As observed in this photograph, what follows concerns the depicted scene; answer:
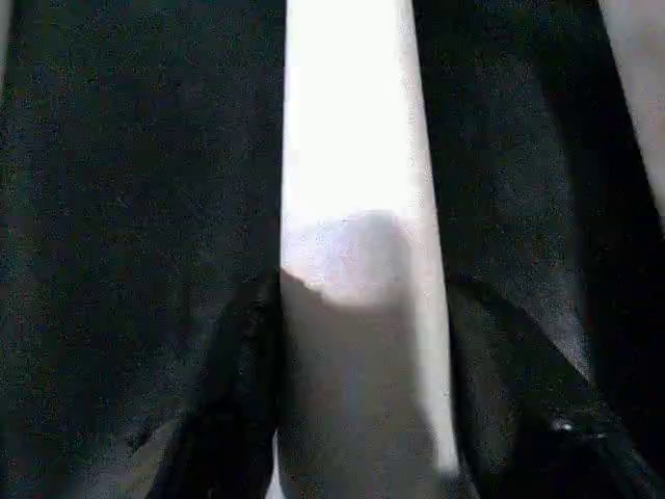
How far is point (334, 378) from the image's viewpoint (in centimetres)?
8.2

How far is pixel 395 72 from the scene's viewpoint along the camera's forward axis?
101 mm

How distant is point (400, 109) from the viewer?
98 mm

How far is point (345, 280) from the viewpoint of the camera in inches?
3.36

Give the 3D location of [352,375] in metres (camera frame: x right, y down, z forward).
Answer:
(0.004, 0.024, 0.081)

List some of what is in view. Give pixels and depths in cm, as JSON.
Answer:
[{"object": "leg", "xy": [353, 208], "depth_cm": 8.9}]

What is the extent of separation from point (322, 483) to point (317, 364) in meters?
0.023

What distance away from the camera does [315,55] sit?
104 mm

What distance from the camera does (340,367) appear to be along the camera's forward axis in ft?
0.270

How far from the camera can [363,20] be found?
0.341 ft

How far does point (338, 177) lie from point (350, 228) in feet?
0.042

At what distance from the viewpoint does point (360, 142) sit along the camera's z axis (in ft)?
0.306

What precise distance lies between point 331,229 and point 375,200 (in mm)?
11

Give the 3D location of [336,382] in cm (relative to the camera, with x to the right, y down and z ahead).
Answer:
(0.1, 2.6, 8.2)
